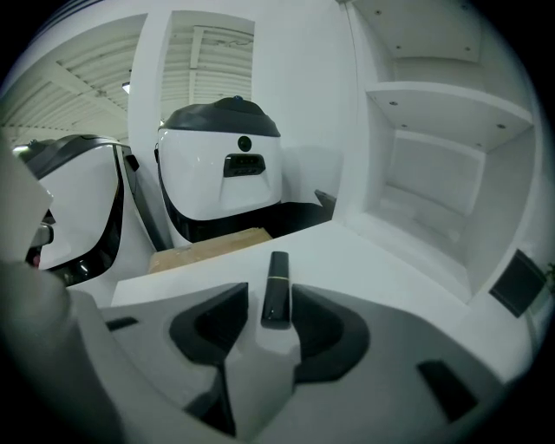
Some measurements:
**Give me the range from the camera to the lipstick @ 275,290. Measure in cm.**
10.8cm.

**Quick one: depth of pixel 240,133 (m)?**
0.383m.

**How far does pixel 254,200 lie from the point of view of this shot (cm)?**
51.1cm.

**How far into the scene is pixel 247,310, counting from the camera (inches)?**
3.7in.

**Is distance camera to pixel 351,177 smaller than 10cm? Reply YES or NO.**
NO.

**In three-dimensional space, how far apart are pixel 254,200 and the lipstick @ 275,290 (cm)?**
43.5cm.

